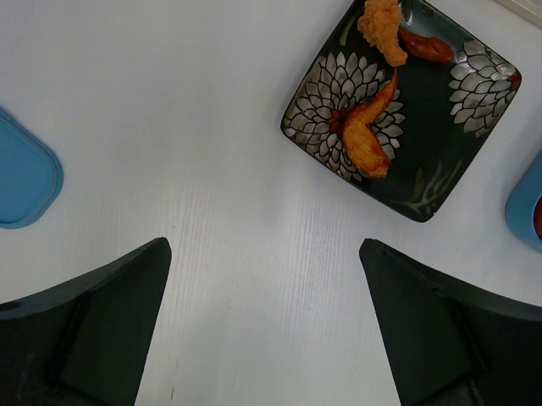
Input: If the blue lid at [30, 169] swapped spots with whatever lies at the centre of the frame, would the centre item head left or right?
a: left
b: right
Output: a
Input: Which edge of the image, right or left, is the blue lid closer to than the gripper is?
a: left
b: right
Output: a
